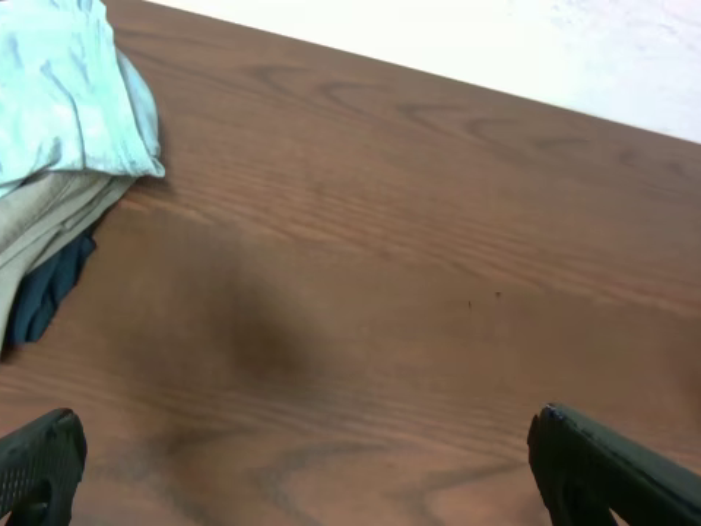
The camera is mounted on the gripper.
Q: Tell me how far into the scene point (x=694, y=123) sits, measured from the camera.
A: Around 30.0 in.
Q: Tell me how far into the scene point (x=473, y=462) sits, measured from the camera.
A: Around 15.2 in.
Q: Tell me how far into the scene point (x=190, y=54) sits, measured from the camera.
A: Around 22.6 in.
